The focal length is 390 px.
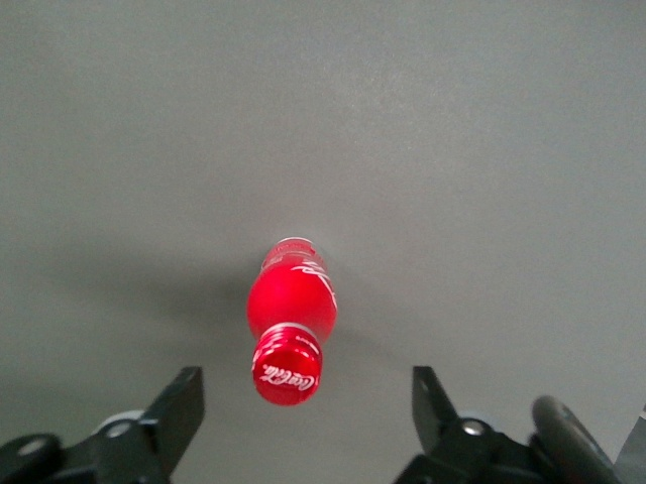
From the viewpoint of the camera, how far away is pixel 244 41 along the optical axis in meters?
0.29

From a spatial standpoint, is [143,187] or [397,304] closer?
[143,187]

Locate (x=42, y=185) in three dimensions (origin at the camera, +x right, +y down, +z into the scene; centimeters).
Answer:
(-21.8, -4.4, 29.5)

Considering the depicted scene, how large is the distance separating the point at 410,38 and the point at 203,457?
392 mm

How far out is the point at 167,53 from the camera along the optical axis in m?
0.28

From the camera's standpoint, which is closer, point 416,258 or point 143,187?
point 143,187

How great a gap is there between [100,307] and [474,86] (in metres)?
0.35

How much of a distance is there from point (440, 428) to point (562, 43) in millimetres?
328

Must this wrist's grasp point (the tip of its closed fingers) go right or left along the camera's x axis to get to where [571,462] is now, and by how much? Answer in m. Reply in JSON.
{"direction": "right", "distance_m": 0.062}

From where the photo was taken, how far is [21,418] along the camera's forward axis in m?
0.33

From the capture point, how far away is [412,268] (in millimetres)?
329

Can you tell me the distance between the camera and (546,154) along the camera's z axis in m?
0.32

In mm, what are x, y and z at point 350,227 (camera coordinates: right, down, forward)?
(19, -12, 318)

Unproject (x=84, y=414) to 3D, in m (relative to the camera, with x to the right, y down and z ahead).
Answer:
(-0.208, 0.148, 0.329)

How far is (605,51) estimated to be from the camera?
308 millimetres

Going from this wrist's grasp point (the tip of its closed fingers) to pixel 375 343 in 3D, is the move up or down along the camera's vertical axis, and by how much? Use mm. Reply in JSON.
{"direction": "down", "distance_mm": 35}

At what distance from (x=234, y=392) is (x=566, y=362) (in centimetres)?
30.5

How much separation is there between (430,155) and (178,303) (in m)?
0.24

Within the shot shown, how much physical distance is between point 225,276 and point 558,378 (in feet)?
1.05

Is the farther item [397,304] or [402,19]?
[397,304]

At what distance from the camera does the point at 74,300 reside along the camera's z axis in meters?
0.31

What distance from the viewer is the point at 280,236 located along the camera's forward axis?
0.31 meters

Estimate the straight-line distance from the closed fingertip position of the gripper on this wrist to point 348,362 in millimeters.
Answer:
194

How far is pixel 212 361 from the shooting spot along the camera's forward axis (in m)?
0.33

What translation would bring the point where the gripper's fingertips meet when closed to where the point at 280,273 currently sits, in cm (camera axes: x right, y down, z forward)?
(-1.5, -3.7, 4.5)
